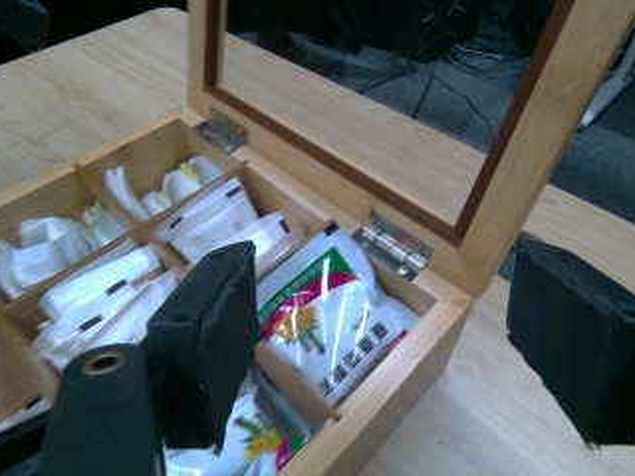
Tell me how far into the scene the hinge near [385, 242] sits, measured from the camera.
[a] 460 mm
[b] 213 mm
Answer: b
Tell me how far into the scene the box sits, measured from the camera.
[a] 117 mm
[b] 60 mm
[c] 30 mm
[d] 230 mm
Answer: d
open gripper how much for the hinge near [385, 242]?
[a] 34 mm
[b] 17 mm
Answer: b
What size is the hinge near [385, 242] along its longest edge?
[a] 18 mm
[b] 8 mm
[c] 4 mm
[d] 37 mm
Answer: d
